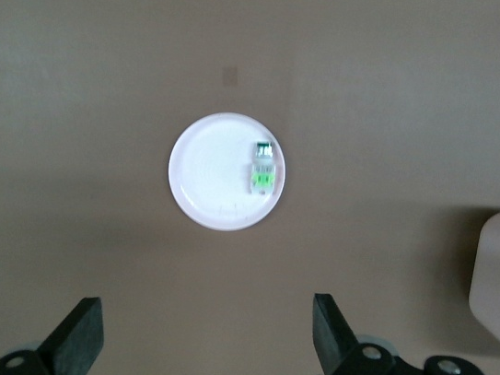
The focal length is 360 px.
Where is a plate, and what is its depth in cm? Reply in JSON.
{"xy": [212, 158], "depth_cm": 57.8}
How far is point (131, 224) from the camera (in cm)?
59.1
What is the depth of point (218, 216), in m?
0.59
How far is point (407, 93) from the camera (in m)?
0.57
